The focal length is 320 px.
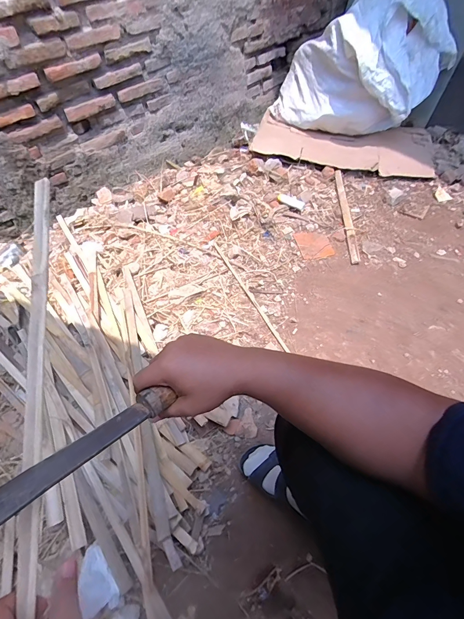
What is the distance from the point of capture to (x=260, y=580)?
2.188 ft

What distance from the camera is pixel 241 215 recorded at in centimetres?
129.4

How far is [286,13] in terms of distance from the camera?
1649mm

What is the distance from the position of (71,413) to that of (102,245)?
0.672 m

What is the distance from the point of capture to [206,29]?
1419 millimetres

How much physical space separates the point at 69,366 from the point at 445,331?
1.117 meters

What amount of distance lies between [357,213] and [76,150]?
120.1 cm

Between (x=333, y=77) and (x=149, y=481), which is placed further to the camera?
(x=333, y=77)

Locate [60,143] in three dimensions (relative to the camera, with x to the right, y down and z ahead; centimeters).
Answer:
(-68.6, -66.3, 129.1)

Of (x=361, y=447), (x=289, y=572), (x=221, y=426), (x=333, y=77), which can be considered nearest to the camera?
(x=361, y=447)

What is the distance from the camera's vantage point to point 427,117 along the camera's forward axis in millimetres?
1677

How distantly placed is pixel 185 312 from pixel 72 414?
1.418 feet

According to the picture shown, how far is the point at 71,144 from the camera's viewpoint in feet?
4.327

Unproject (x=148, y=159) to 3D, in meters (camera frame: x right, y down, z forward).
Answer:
(-0.400, -0.712, 1.539)

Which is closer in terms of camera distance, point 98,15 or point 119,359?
point 119,359

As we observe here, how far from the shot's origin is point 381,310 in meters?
1.037

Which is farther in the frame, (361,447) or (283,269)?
(283,269)

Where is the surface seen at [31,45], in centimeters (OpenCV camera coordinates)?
(-67.7, -89.2, 108.9)

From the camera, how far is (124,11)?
3.970ft

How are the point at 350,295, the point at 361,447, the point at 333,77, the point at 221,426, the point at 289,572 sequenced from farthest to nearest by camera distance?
the point at 333,77 > the point at 350,295 > the point at 221,426 > the point at 289,572 > the point at 361,447

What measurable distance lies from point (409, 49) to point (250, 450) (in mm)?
1716

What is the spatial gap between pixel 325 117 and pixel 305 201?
56.4cm

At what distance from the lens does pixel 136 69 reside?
1336 mm
